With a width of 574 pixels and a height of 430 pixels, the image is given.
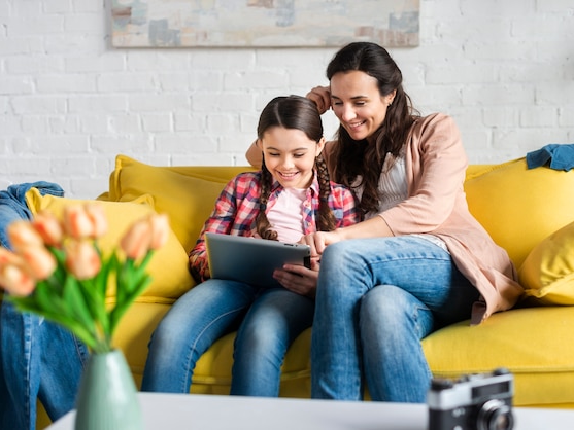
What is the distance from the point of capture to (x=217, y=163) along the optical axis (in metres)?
3.01

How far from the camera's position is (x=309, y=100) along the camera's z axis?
2109mm

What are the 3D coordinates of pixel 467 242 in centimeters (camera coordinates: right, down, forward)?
(45, 7, 189)

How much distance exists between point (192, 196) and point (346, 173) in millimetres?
492

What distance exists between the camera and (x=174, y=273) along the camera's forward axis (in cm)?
205

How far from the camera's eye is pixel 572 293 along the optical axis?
5.88ft

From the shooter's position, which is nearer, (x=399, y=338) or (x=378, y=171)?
(x=399, y=338)

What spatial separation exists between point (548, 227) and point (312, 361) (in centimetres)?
88

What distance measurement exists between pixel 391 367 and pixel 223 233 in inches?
29.2

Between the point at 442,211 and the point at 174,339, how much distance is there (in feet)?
2.47

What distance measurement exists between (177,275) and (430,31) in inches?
57.9

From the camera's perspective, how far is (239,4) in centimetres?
292

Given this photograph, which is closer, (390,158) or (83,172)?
(390,158)

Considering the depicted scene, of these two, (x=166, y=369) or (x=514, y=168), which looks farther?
(x=514, y=168)

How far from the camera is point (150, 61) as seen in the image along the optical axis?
9.84ft

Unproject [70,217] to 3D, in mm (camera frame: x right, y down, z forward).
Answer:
(-237, 3, 825)

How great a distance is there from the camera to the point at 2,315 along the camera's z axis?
1.71 metres

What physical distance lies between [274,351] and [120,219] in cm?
65

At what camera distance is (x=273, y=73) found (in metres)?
2.95

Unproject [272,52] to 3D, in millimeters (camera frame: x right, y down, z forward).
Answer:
(-56, -634, 2943)

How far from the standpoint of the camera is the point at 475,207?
2.20 metres

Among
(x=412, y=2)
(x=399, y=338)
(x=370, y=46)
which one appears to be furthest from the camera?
(x=412, y=2)

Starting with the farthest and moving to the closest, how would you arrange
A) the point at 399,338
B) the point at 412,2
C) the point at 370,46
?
the point at 412,2 → the point at 370,46 → the point at 399,338
